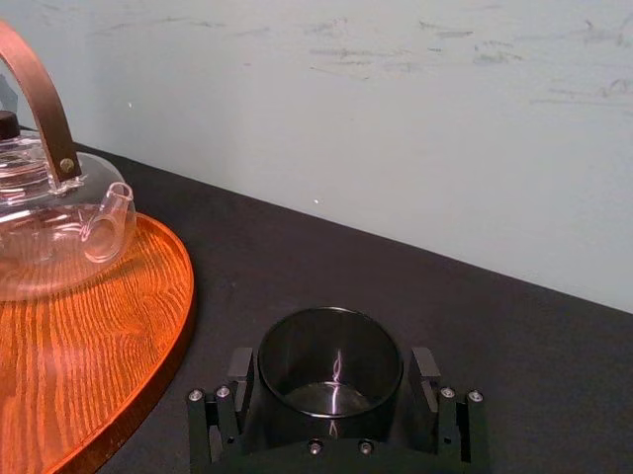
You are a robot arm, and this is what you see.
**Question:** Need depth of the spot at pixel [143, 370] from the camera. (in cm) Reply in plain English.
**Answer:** In camera coordinates, the spot at pixel [143, 370] has a depth of 23.7cm.

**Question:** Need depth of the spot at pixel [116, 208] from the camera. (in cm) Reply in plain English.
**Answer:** In camera coordinates, the spot at pixel [116, 208] has a depth of 26.4cm.

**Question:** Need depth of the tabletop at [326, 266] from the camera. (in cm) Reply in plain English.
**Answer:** In camera coordinates, the tabletop at [326, 266] has a depth of 34.8cm.

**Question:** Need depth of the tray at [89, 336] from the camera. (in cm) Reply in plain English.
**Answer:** In camera coordinates, the tray at [89, 336] has a depth of 26.0cm.

